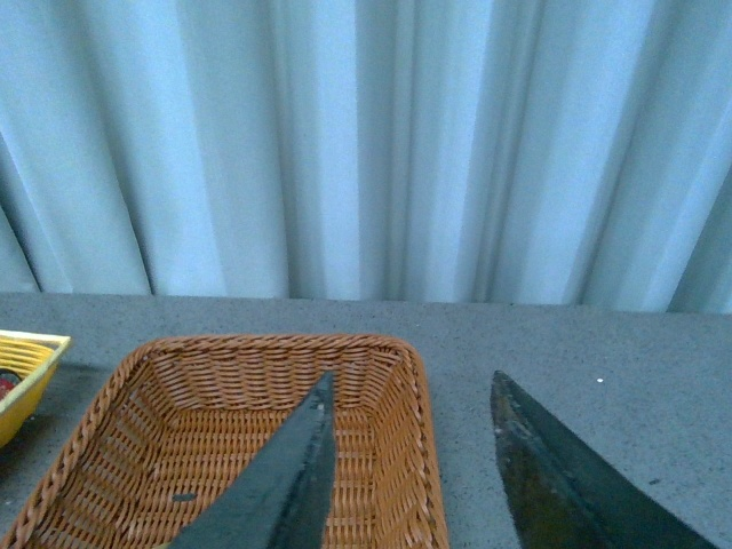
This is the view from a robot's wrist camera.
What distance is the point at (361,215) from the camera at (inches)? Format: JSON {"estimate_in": 20.0}
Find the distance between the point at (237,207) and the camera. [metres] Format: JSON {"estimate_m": 0.497}
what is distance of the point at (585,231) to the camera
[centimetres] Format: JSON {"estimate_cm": 50.1}
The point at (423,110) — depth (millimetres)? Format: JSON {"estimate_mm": 472}
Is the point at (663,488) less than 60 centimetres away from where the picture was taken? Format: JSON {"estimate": true}
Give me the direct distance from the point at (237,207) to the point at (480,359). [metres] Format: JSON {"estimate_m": 0.307}
